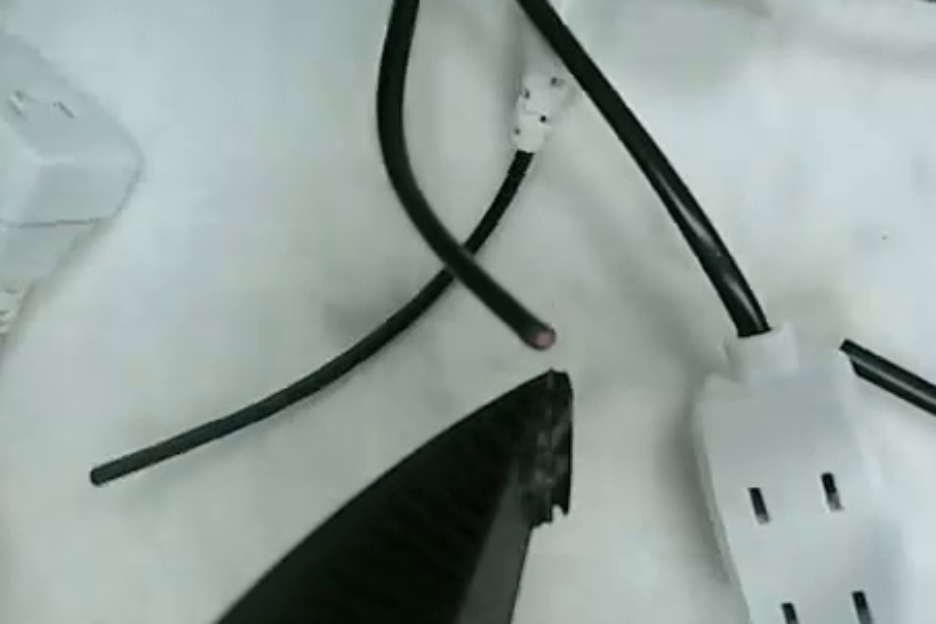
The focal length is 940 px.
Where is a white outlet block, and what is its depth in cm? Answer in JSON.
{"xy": [802, 544], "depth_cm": 16.4}
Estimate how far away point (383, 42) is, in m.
0.20
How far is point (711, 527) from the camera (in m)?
0.19
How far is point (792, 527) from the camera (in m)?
0.16
